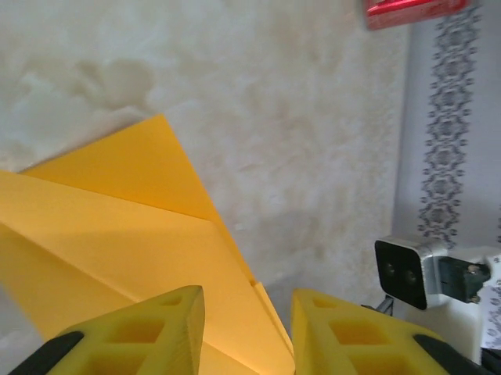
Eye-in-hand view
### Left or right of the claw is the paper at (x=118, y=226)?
left

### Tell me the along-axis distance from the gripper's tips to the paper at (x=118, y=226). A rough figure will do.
5 centimetres

